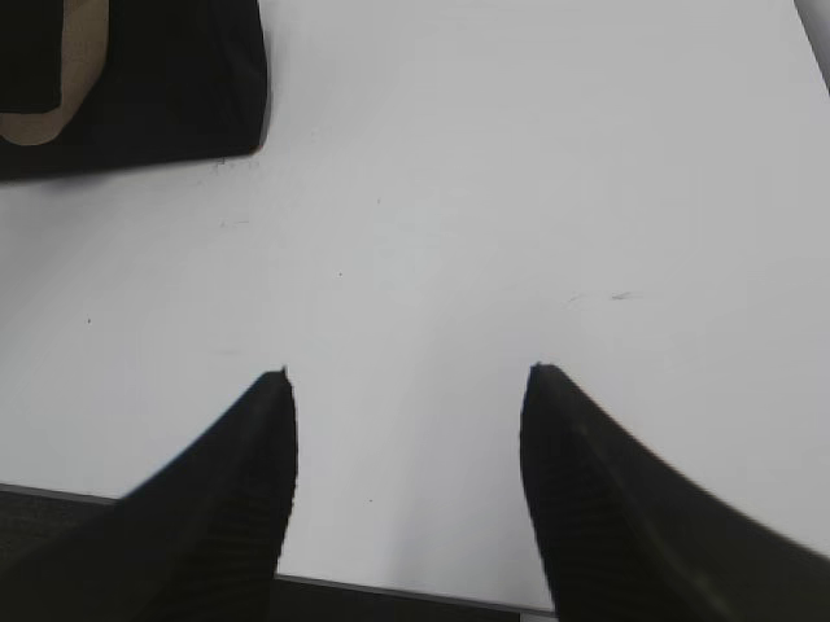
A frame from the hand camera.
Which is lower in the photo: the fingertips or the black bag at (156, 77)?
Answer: the fingertips
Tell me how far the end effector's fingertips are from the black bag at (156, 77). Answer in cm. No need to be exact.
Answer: 37 centimetres
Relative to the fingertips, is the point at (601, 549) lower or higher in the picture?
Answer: lower
